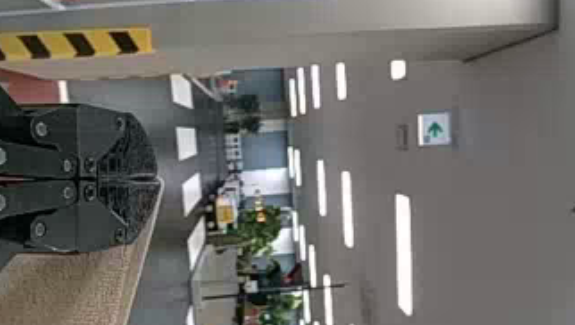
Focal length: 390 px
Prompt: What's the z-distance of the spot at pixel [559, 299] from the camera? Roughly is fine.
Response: About 1.9 m.

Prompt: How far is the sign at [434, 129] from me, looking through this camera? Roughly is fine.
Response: About 2.8 m.

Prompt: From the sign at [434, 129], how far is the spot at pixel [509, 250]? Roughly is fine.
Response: About 1.0 m.

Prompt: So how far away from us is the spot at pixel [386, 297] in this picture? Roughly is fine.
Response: About 4.7 m.

